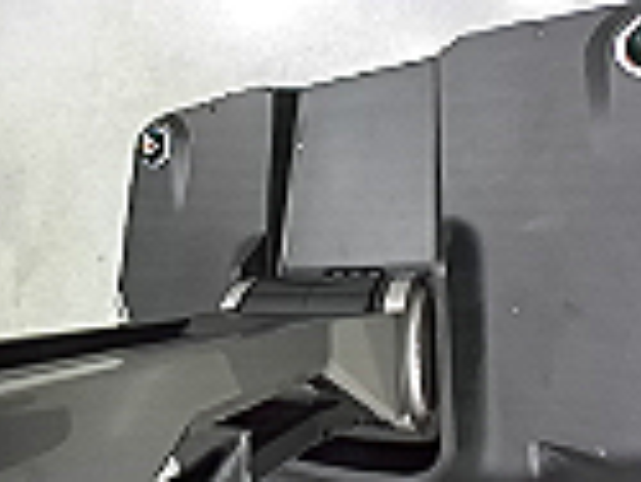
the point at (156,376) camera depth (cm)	16.6
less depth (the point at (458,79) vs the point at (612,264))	point at (612,264)
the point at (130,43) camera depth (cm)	104.1
